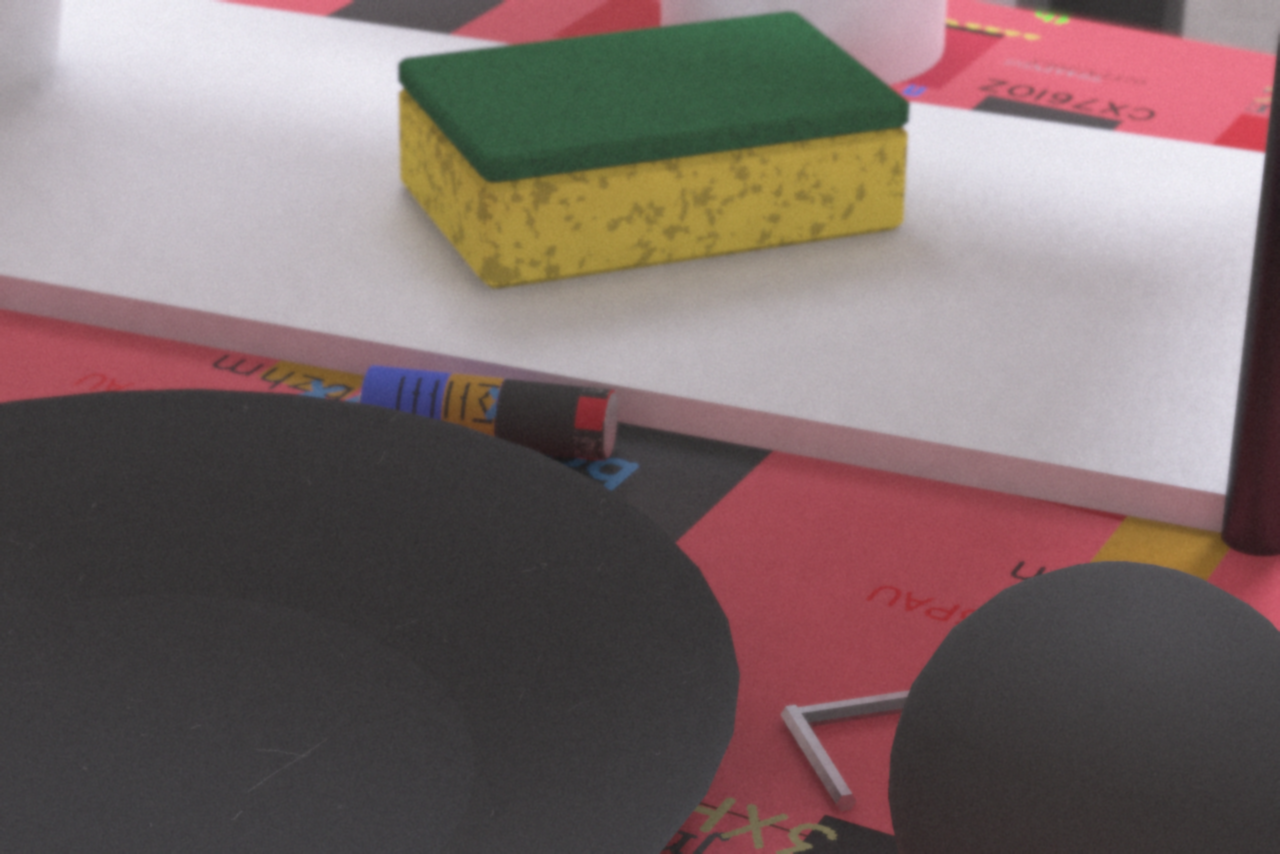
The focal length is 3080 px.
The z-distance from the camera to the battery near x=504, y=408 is 0.61 m.
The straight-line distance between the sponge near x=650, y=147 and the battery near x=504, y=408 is 0.08 m.
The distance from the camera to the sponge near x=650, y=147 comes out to 0.66 m.
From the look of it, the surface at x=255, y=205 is 0.70 m from the camera.
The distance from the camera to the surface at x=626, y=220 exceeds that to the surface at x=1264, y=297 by 0.11 m.
